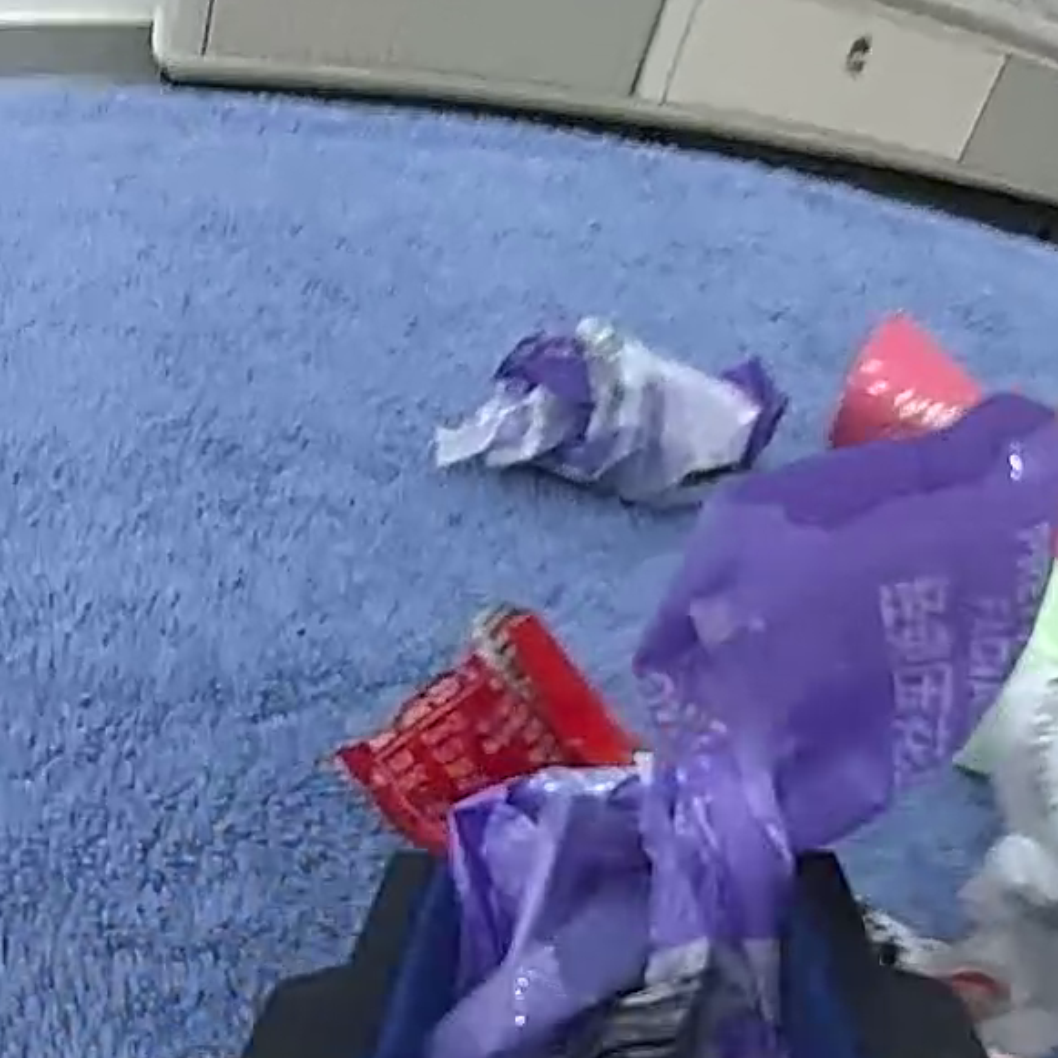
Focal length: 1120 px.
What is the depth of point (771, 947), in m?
0.11
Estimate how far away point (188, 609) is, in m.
0.20
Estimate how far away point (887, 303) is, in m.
0.37
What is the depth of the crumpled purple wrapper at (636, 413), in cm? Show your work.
Physical span ≈ 6.3 cm
Opposite edges: (496, 388), (770, 438)
Span in the image = √((770 − 496)² + (438 − 388)²) = 279 px
Depth = focal length × physical span ÷ span in the image = 1120 × 6.3 ÷ 279 = 25.3 cm
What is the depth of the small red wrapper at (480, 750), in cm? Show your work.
Physical span ≈ 3.9 cm
Opposite edges: (386, 825), (582, 670)
Span in the image = √((582 − 386)² + (825 − 670)²) = 250 px
Depth = focal length × physical span ÷ span in the image = 1120 × 3.9 ÷ 250 = 17.5 cm
